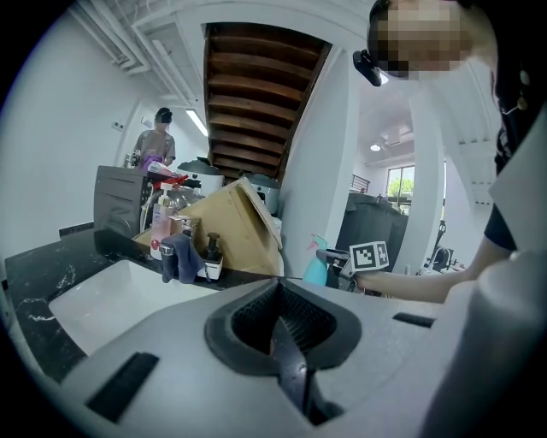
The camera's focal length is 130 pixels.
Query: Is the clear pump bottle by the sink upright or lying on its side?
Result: Standing upright
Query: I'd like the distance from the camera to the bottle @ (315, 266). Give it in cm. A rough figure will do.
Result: 40 centimetres
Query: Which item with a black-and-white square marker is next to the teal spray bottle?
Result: A handheld device with a white, marker-patterned block is next to the teal spray bottle.
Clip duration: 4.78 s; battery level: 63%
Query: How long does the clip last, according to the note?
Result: The clip lasts 4.78 seconds.
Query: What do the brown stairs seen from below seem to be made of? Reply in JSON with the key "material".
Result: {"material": "wood"}
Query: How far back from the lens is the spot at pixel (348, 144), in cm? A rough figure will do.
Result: 64 centimetres
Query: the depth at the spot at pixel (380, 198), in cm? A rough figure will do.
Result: 72 centimetres
